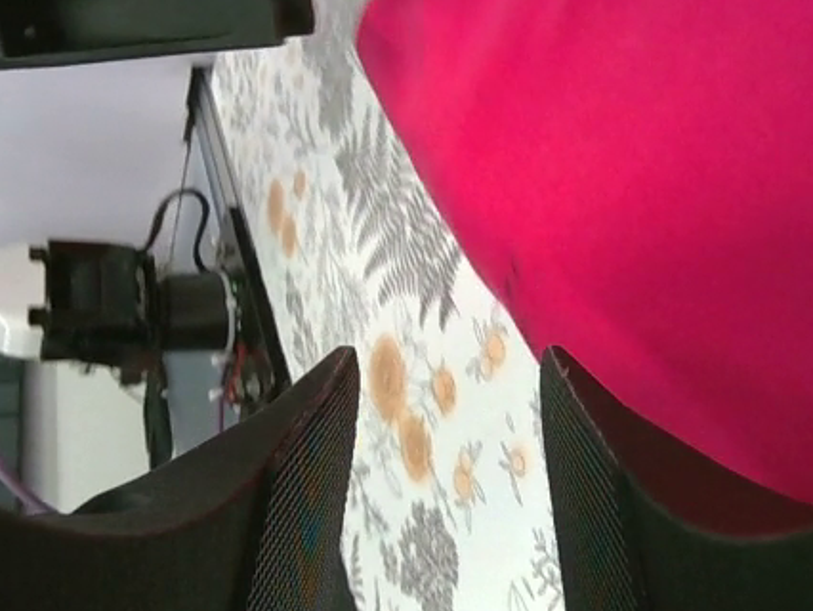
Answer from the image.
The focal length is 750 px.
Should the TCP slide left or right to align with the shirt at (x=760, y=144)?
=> right
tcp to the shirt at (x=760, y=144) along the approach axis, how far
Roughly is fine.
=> 3 cm
